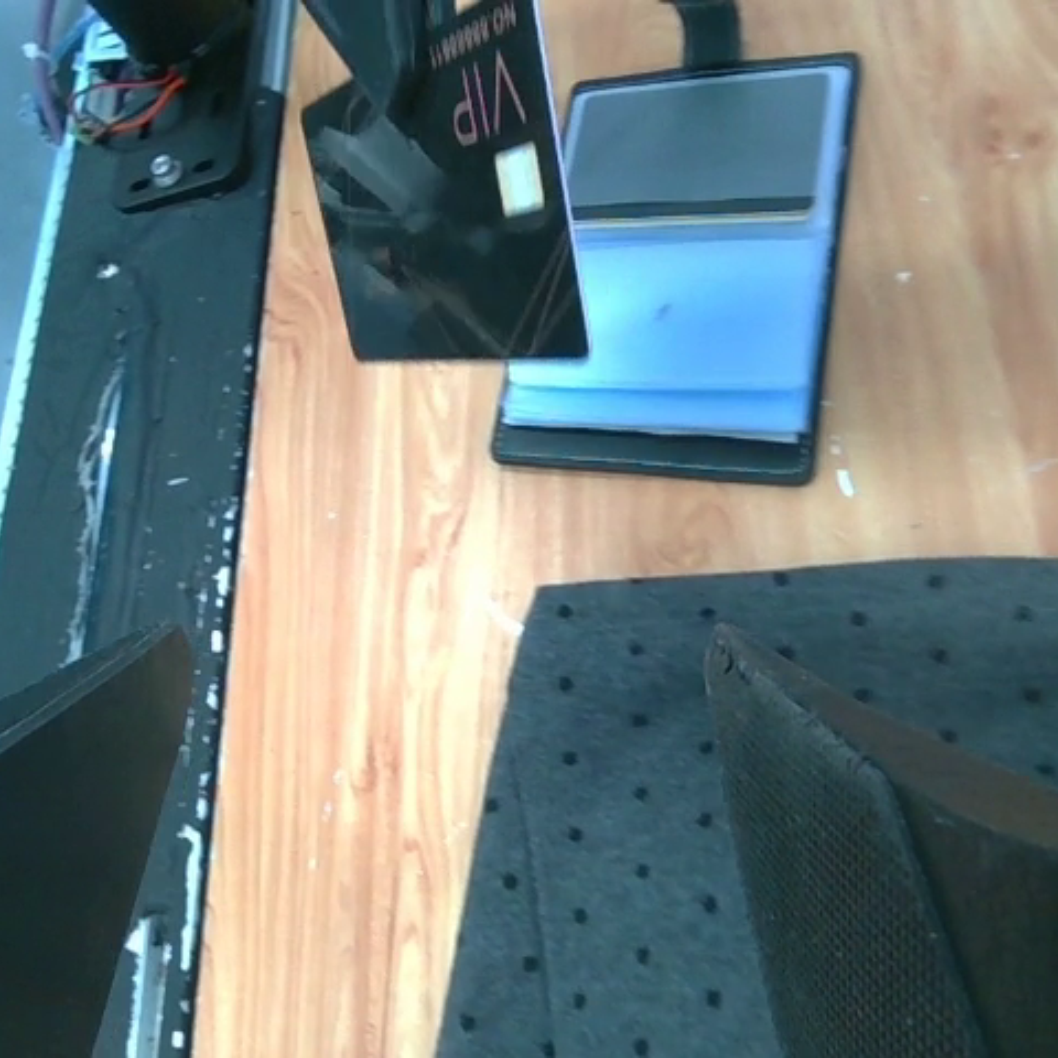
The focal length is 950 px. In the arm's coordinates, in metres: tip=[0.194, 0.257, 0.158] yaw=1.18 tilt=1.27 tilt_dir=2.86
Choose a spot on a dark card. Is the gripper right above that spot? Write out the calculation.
Dark card: at (439, 192)
Spot straight below the gripper: (615, 762)
Gap right in the image ≈ 0.004 m
Gap up in the image ≈ 0.080 m
Image right, in the arm's axes = (cos(yaw), sin(yaw)) = (cos(1.18), sin(1.18)) = (0.381, 0.925)
Image up, in the arm's axes = (-sin(yaw), cos(yaw)) = (-0.925, 0.381)
Move = gap right × image right + gap up × image up = 0.004 × (0.381, 0.925) + 0.080 × (-0.925, 0.381) = (-0.072, 0.034) m
Goal = tip + move = (0.194, 0.257) + (-0.072, 0.034) = (0.122, 0.291) m
Length of the move = √((-0.072)² + 0.034²) = 0.080 m
Lined up (within 0.02 m)? 0.080 ≥ 0.02, so no
